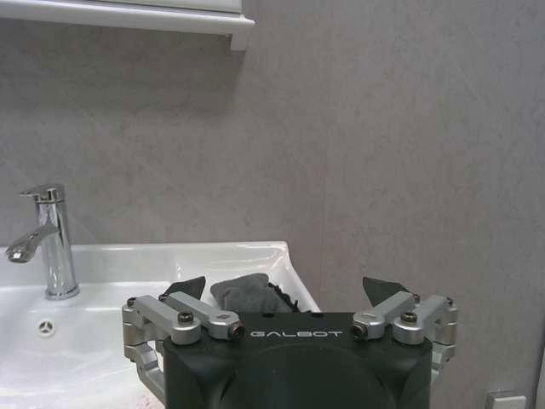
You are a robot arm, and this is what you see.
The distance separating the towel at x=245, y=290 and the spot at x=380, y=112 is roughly four hundred thirty-six millimetres.
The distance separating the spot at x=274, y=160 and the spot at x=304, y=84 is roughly one hundred fifty-three millimetres.
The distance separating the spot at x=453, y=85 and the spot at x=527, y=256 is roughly four hundred forty-one millimetres.
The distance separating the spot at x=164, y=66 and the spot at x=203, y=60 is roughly seventy millimetres.
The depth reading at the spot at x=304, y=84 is six hundred twenty-three millimetres.
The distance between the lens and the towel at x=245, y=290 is four hundred ninety-three millimetres.
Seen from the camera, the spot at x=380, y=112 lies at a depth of six hundred fifty-four millimetres.
